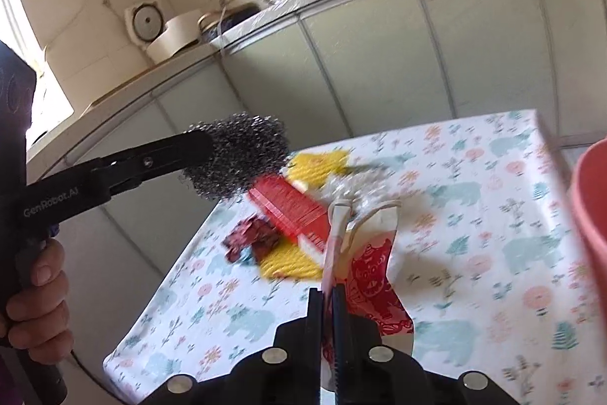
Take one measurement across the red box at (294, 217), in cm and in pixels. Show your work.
True size ≈ 4.6 cm
Edge pixels: (282, 231), (311, 198)
Apparent size = √((311 - 282)² + (231 - 198)²) = 44 px
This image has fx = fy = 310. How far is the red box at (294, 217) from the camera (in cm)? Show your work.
Depth = focal length × true size / apparent size = 310 × 4.6 / 44 = 32.4 cm
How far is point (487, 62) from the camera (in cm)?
78.8
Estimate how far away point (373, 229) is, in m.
0.139
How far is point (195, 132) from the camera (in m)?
0.152
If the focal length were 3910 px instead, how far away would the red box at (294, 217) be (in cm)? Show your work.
Depth = focal length × true size / apparent size = 3910 × 4.6 / 44 = 408.8 cm
